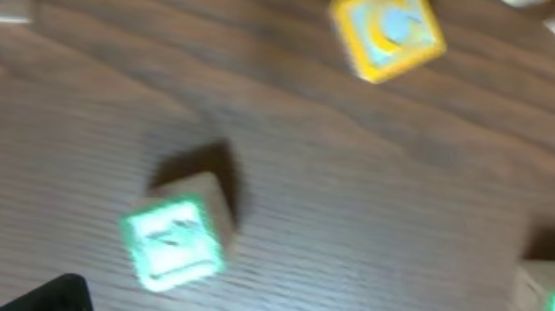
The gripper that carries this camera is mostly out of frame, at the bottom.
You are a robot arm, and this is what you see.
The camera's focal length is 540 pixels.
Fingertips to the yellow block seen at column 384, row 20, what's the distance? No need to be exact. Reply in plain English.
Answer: The fingertips are 4 inches from the yellow block seen at column 384, row 20.
